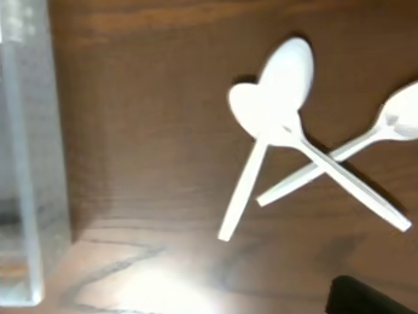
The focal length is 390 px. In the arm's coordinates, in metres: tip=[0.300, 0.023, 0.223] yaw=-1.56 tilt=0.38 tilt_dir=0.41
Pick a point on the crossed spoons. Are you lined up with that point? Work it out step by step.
Crossed spoons: at (294, 140)
Spot straight below the gripper: (198, 183)
Offset right in the picture ~ 0.075 m
Offset up in the picture ~ 0.037 m
Picture right, in the arm's axes = (cos(yaw), sin(yaw)) = (cos(-1.56), sin(-1.56)) = (0.011, -1.000)
Picture up, in the arm's axes = (-sin(yaw), cos(yaw)) = (1.000, 0.011)
Move = offset right * picture right + offset up * picture up = 0.075 * (0.011, -1.000) + 0.037 * (1.000, 0.011) = (0.038, -0.075) m
New position = tip + move = (0.300, 0.023) + (0.038, -0.075) = (0.338, -0.052) m
Distance to move = sqrt(0.038**2 + (-0.075)**2) = 0.084 m
Lined up (within 0.02 m)? 0.084 >= 0.02, so no
